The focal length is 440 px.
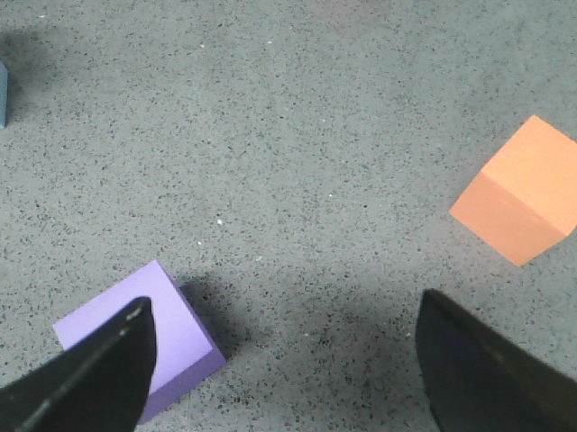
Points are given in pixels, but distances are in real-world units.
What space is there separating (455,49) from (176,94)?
0.245 m

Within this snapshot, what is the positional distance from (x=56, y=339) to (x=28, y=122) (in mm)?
176

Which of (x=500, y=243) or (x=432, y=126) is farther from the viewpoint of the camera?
(x=432, y=126)

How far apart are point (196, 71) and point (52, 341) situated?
23.3cm

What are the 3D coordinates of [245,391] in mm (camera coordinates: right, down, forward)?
(-25, 114, 275)

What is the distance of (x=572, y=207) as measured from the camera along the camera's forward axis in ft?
0.853

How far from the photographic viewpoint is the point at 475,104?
367mm

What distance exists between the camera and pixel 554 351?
0.286 metres

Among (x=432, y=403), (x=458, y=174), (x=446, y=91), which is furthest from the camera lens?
(x=446, y=91)

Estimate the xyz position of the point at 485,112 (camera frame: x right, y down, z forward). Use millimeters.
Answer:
(163, -76, 364)

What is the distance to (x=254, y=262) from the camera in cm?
30.9

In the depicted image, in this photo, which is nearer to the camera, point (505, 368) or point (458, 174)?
point (505, 368)

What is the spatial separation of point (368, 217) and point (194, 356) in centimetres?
16.0

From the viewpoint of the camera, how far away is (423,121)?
0.360 m

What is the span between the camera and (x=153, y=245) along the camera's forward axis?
1.028 feet

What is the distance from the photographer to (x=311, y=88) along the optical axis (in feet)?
1.222

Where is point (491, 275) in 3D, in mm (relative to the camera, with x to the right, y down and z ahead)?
(141, 48, 306)

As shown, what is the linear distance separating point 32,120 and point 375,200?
0.908 ft

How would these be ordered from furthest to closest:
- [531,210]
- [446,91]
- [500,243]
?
[446,91] → [500,243] → [531,210]

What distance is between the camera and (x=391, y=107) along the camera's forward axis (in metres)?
0.365

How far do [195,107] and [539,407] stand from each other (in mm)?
336

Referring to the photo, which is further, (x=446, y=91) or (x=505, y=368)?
(x=446, y=91)

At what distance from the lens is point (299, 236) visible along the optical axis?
0.317m
